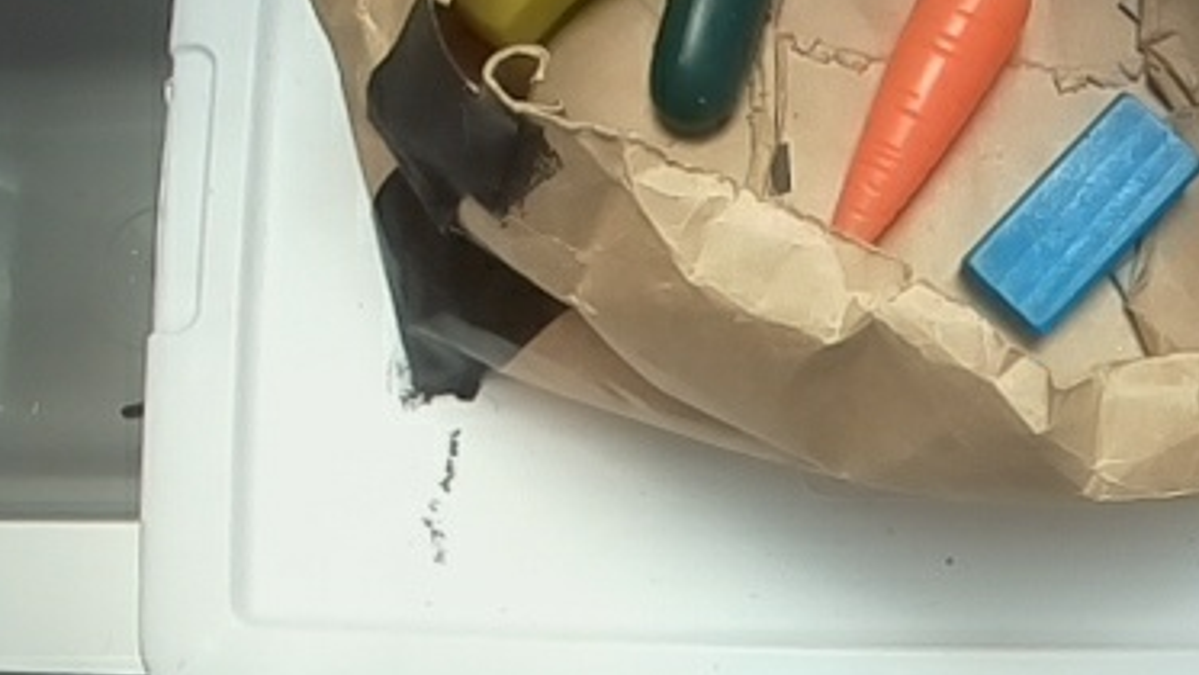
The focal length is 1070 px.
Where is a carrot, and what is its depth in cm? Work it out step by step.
Location: (940, 91)
Opposite edges: (907, 20), (1005, 67)
Apparent size = √((1005 - 907)² + (67 - 20)²) = 109 px
Real size ≈ 2.8 cm
Depth = focal length · real size / apparent size = 1070 · 2.8 / 109 = 27.5 cm
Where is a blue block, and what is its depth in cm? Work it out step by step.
Location: (1084, 220)
Opposite edges: (1000, 303), (1169, 126)
Apparent size = √((1169 - 1000)² + (303 - 126)²) = 245 px
Real size ≈ 6.2 cm
Depth = focal length · real size / apparent size = 1070 · 6.2 / 245 = 27.1 cm
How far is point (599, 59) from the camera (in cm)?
29.0
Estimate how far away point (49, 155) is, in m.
0.299
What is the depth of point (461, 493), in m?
0.284
